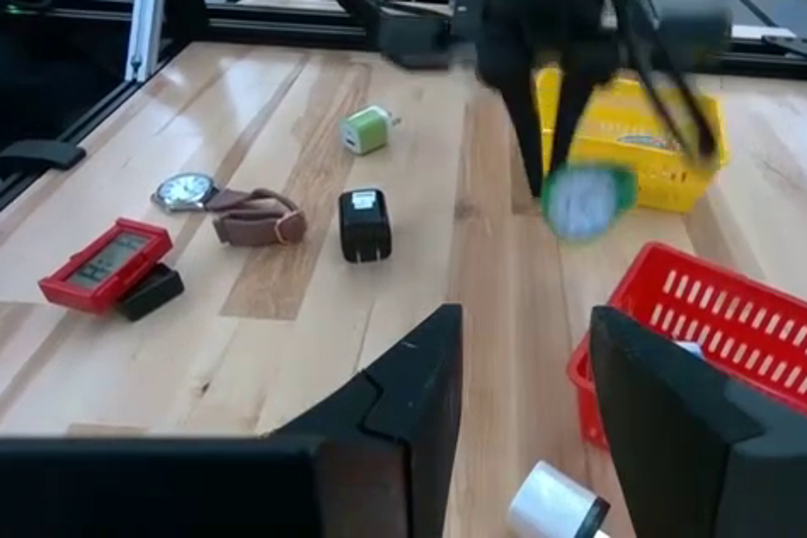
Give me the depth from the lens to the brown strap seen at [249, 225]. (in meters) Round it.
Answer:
about 0.36 m
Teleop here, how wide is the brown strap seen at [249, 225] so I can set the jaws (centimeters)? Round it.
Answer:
about 6 cm
